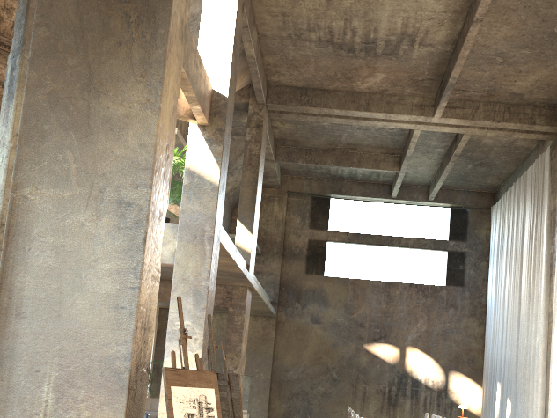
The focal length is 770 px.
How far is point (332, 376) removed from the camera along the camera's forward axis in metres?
28.7

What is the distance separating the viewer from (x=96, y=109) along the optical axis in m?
6.27

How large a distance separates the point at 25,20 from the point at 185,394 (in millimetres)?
4021

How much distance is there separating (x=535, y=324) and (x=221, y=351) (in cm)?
1234

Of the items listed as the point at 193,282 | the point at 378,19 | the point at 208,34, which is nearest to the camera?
the point at 193,282

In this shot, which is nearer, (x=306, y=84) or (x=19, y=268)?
(x=19, y=268)

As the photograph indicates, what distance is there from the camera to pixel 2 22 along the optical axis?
344 inches

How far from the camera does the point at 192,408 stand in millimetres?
5906

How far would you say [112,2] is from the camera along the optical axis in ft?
21.2

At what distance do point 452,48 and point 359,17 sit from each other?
2496mm

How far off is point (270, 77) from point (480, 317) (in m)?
13.6

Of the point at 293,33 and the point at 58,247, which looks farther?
the point at 293,33

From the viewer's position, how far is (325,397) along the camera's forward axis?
93.7 feet

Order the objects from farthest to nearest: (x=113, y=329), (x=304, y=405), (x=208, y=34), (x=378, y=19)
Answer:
(x=304, y=405), (x=378, y=19), (x=208, y=34), (x=113, y=329)

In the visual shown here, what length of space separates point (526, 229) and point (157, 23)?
19.1m

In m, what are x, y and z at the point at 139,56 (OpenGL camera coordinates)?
(-1.09, 1.19, -6.35)

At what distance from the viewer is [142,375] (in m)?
6.14

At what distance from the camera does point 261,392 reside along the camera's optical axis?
28428 mm

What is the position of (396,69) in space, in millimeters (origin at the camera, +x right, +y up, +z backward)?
(2930, 3439, -19435)

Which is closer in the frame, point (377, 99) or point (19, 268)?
point (19, 268)

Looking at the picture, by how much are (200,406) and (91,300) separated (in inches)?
46.1

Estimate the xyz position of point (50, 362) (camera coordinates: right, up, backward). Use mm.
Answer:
(-1714, -1156, -5844)

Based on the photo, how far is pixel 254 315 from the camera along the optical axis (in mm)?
29068
